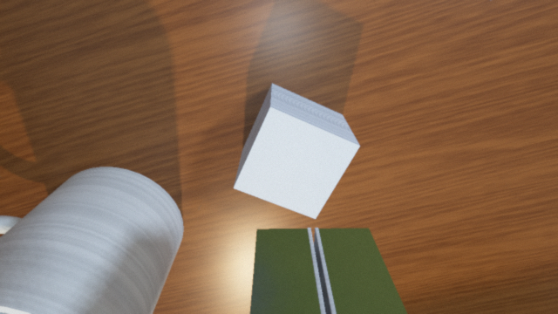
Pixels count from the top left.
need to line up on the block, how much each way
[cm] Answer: 0.1 cm to the left and 0.6 cm up, roughly.
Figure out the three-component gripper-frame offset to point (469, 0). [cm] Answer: 8.4 cm to the right, 6.8 cm up and 10.0 cm forward in the gripper frame.
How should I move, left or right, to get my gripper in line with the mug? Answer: Left, I think.
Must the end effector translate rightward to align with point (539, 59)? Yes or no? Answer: yes
